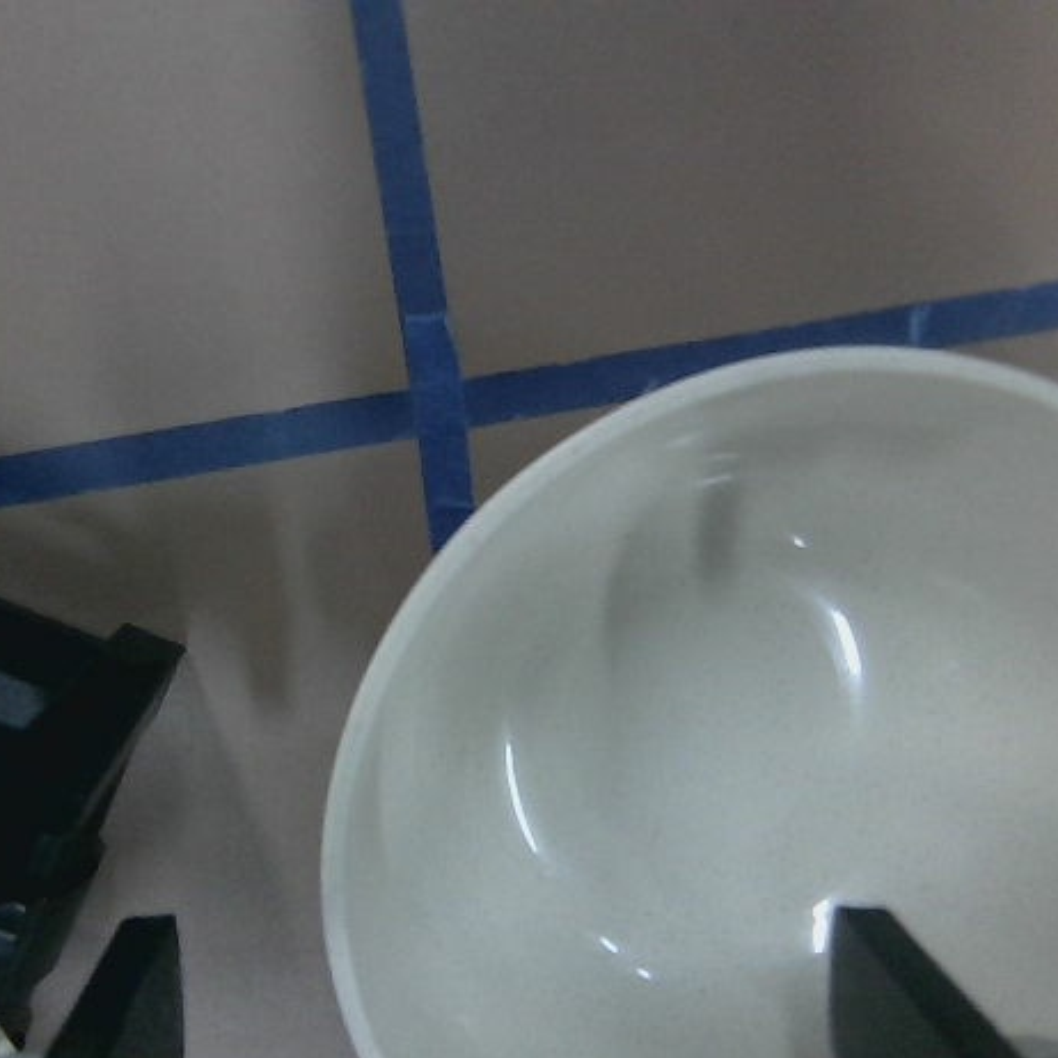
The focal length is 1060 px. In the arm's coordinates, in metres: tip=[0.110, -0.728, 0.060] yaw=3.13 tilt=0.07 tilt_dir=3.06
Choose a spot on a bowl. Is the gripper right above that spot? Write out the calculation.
Bowl: at (779, 653)
Where the gripper would land: (466, 822)
Offset right in the picture ≈ 0.067 m
Offset up in the picture ≈ 0.029 m
Picture right, in the arm's axes = (cos(yaw), sin(yaw)) = (cos(3.13), sin(3.13)) = (-1.000, 0.012)
Picture up, in the arm's axes = (-sin(yaw), cos(yaw)) = (-0.012, -1.000)
Move = offset right × picture right + offset up × picture up = 0.067 × (-1.000, 0.012) + 0.029 × (-0.012, -1.000) = (-0.067, -0.028) m
Target = tip + move = (0.110, -0.728) + (-0.067, -0.028) = (0.043, -0.756) m
Distance to move = √((-0.067)² + (-0.028)²) = 0.073 m
Lined up (within 0.02 m)? 0.073 ≥ 0.02, so no
